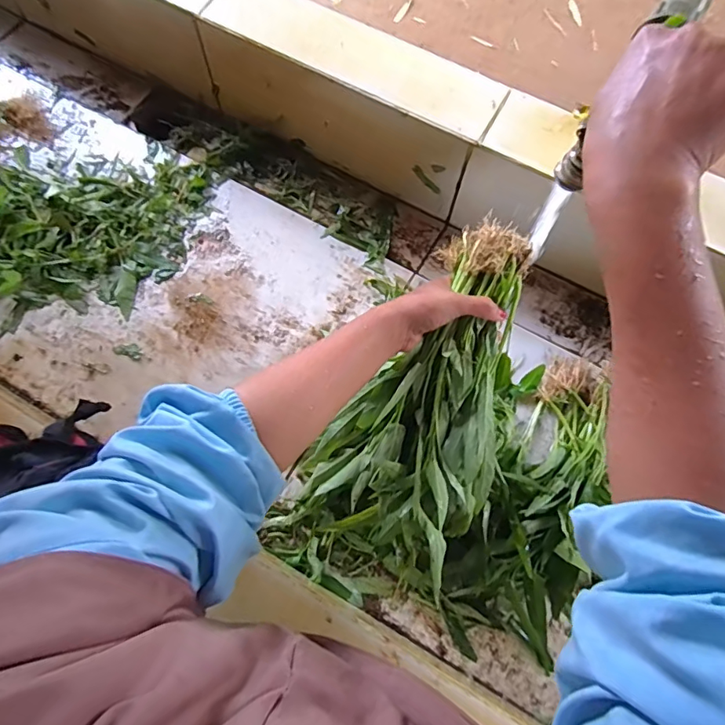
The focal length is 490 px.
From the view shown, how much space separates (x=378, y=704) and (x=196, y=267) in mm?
543

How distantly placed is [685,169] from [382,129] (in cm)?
45.8

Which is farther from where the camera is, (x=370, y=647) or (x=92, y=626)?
(x=370, y=647)

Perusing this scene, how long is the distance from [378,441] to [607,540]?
0.824 feet

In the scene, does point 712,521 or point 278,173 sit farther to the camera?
point 278,173

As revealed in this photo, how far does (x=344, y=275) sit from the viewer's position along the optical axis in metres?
0.66

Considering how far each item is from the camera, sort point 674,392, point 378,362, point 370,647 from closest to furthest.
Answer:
point 674,392, point 370,647, point 378,362

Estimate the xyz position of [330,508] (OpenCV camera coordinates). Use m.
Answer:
(-0.034, 0.157, 0.532)

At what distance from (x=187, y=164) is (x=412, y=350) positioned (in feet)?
1.51

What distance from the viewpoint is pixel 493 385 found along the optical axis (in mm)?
478

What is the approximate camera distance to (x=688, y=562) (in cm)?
22.8

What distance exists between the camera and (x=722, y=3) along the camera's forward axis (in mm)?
1984

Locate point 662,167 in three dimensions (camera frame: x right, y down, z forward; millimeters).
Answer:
(147, -96, 241)

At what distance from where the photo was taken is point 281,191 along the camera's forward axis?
0.71 m

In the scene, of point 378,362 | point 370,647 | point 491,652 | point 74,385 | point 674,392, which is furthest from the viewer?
point 74,385

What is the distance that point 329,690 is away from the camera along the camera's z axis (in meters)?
0.26

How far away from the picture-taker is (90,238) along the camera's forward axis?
630mm

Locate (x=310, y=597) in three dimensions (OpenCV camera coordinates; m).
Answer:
(-0.042, 0.188, 0.393)

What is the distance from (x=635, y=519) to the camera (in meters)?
0.24

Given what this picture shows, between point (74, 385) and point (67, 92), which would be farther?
point (67, 92)

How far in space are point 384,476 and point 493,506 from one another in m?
0.15

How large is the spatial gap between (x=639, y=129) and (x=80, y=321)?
23.91 inches

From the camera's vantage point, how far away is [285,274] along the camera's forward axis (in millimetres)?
654
